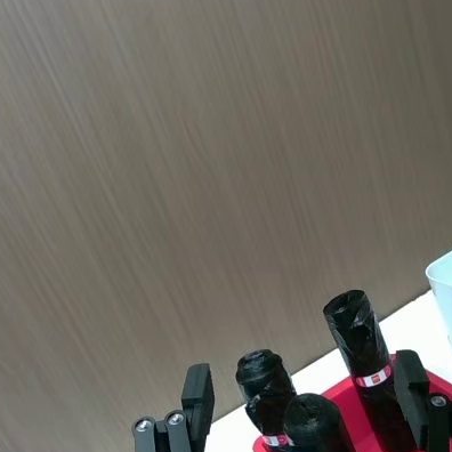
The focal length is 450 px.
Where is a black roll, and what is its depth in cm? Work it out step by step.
Location: (314, 427)
Edges: (284, 430), (344, 428)
Size in the image = √((344 - 284)² + (430 - 428)²) = 60 px
Actual size ≈ 4.0 cm
Distance = focal length · actual size / size in the image = 450 · 4.0 / 60 = 30.0 cm
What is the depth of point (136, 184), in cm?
49.6
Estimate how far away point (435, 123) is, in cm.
66.4
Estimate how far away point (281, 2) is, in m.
0.540
